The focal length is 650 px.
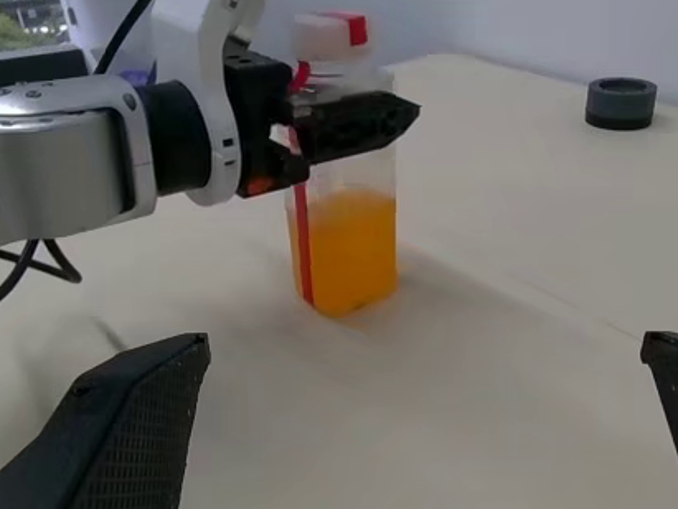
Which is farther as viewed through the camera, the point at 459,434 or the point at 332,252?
the point at 332,252

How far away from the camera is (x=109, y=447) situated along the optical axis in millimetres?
67

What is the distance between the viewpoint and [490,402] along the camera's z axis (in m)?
0.31

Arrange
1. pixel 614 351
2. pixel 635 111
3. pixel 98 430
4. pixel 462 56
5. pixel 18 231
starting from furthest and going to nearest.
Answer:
pixel 462 56 → pixel 635 111 → pixel 614 351 → pixel 18 231 → pixel 98 430

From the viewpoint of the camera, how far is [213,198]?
1.025ft

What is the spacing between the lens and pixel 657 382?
0.322 ft

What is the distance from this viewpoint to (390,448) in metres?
0.28

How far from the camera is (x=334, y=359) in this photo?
0.34 meters

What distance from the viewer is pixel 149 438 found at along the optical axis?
7.7cm

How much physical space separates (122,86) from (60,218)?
6.2 centimetres

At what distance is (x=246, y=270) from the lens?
0.43 meters

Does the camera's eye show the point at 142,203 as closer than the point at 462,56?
Yes

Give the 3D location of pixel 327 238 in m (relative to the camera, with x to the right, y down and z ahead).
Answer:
(-0.006, -0.009, 0.369)

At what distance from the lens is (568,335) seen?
34.9 cm

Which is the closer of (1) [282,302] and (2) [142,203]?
(2) [142,203]

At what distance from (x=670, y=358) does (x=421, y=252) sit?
1.146 ft

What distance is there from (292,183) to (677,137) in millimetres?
449

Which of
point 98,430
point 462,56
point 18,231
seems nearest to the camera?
point 98,430

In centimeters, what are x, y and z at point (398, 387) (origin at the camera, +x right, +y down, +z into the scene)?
(3.0, 6.7, 32.1)

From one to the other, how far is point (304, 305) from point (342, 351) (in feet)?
0.18

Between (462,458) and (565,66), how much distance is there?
64.5 cm

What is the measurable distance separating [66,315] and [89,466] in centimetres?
36.6

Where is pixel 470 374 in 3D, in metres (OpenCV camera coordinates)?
(0.067, 0.061, 0.325)
